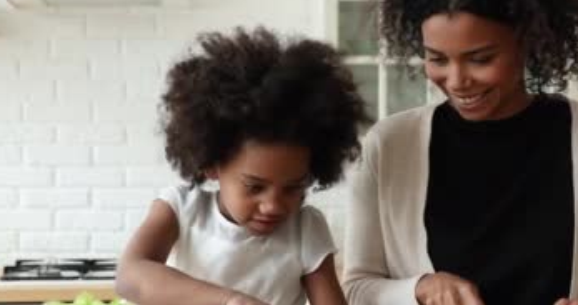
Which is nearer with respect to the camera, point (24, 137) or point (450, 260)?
point (450, 260)

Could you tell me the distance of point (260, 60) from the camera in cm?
199

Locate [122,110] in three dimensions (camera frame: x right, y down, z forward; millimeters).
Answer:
(-584, -146, 4071)

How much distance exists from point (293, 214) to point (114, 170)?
204 cm

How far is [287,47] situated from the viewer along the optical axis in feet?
6.68

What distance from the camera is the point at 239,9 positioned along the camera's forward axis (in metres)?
4.12

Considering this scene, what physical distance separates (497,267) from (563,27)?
447 mm

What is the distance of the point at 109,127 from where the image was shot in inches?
160

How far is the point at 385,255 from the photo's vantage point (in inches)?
83.0

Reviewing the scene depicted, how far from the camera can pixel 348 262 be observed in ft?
6.94

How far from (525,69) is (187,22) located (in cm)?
213

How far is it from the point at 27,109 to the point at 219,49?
218 centimetres

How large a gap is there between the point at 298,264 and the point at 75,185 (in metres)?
2.10

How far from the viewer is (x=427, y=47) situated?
1.95 meters

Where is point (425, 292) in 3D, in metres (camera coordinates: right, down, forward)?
(0.22, 0.22, 1.81)

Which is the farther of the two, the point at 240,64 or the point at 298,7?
the point at 298,7

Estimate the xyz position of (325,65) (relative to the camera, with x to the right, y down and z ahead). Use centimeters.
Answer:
(6, -15, 202)

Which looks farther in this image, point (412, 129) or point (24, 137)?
point (24, 137)

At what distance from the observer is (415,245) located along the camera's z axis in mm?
2071

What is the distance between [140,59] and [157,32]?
0.36 ft

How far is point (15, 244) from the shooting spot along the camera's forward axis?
4.04 metres
